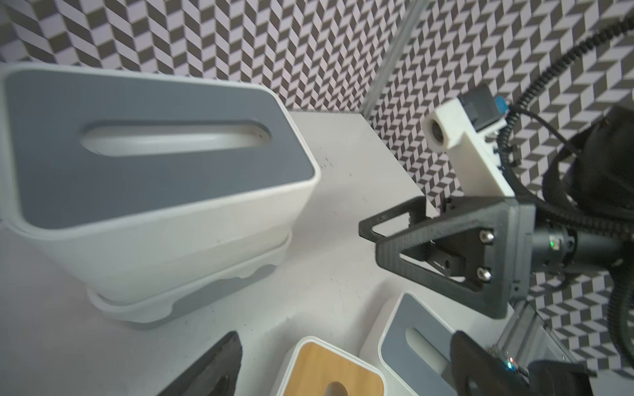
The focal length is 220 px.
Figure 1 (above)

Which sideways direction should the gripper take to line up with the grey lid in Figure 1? Left
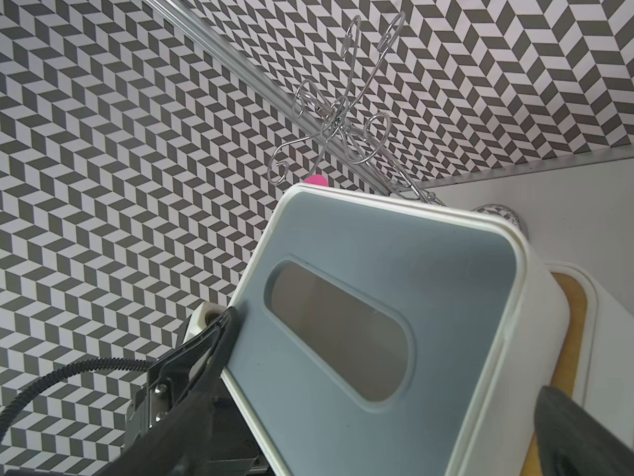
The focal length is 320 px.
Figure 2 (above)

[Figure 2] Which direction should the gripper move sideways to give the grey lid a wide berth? Left
